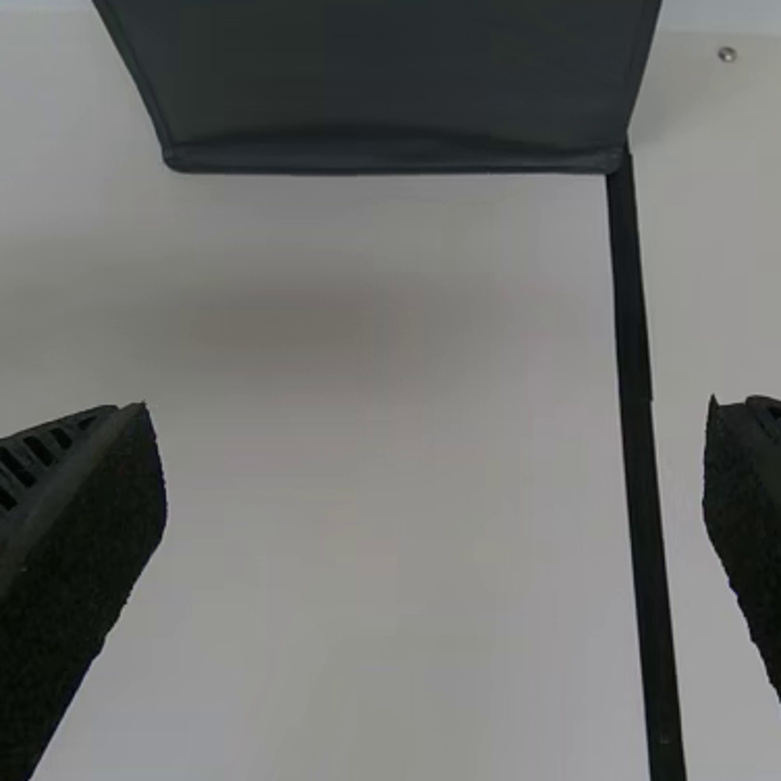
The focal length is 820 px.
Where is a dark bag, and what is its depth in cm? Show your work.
Position in the image: (308, 23)
Edges: (106, 22), (653, 22)
Size in the image = 653 − 106 = 547 px
Actual size ≈ 28.8 cm
Distance = focal length × actual size ÷ size in the image = 820 × 28.8 ÷ 547 = 43.2 cm
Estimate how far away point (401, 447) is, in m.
0.454
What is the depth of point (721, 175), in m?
0.544
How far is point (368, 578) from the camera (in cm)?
42.3
